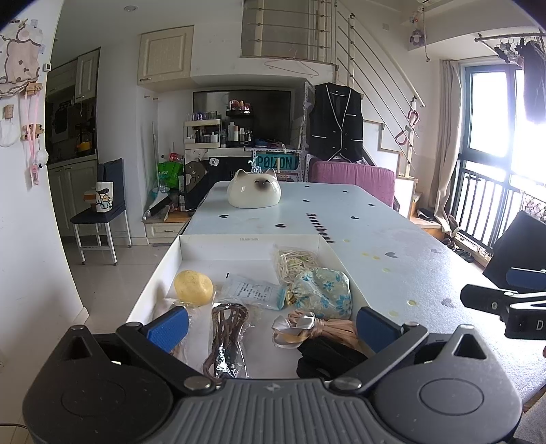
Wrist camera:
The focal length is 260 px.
Q1. Counting pixel columns from the left edge, does the blue floral pouch sit in a lower-numbered column than the yellow ball?
A1. No.

Q2. Suppose a calibration error shifted a marker from the yellow ball to the blue floral pouch. In which direction is the shift, right or left?
A2. Right.

